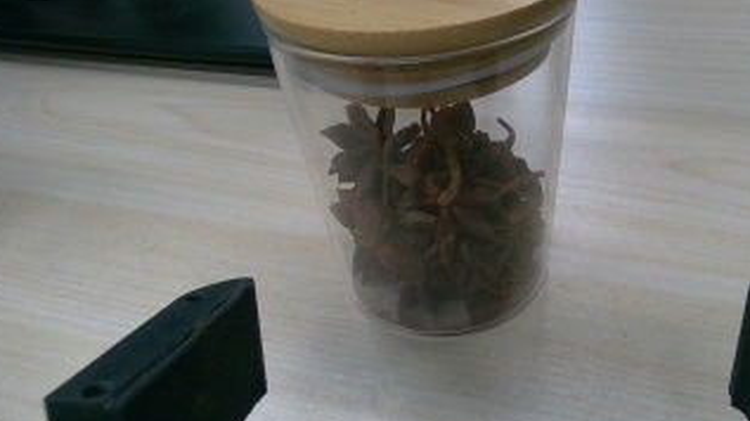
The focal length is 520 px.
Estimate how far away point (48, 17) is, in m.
0.32
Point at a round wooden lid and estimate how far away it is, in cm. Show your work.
Location: (351, 17)
Edge pixels: (261, 17), (557, 17)
Apparent span = 557 - 261 = 296 px
Real span ≈ 5.3 cm
Depth = focal length * real span / apparent span = 520 * 5.3 / 296 = 9.3 cm
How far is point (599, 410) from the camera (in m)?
0.13
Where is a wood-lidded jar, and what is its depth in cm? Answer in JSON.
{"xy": [419, 62], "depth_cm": 8.6}
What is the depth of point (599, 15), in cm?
28.4
